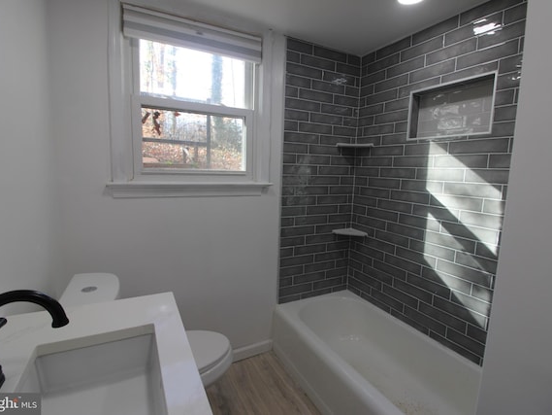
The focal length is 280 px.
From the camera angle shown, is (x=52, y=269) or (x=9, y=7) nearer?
(x=9, y=7)

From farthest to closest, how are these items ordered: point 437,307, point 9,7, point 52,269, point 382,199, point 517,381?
1. point 382,199
2. point 437,307
3. point 52,269
4. point 9,7
5. point 517,381

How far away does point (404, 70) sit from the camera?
6.52ft

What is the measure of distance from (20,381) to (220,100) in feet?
5.75

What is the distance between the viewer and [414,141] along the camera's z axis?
6.33ft

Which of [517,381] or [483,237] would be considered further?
[483,237]

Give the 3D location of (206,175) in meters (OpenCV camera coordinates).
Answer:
(-0.48, -0.22, 1.96)

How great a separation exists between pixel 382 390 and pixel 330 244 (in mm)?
1098

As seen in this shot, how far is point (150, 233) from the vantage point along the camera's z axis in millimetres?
1816

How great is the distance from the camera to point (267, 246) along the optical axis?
2.20 metres

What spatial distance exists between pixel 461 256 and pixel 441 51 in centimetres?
128

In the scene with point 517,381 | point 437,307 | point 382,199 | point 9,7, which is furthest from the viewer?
point 382,199

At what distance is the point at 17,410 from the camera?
1.97 feet

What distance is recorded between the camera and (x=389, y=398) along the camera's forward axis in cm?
177

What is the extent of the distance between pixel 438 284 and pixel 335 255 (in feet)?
2.82

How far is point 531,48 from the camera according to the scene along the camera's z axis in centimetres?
66

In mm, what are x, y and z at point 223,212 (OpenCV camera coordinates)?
(-369, 34, 2008)

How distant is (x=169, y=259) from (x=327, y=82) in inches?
70.0

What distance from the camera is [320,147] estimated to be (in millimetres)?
2273

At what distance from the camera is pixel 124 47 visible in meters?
1.66

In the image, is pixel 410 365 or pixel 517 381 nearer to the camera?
pixel 517 381

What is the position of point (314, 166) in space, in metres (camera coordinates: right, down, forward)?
(0.32, -0.33, 2.28)

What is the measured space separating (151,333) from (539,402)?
3.53ft
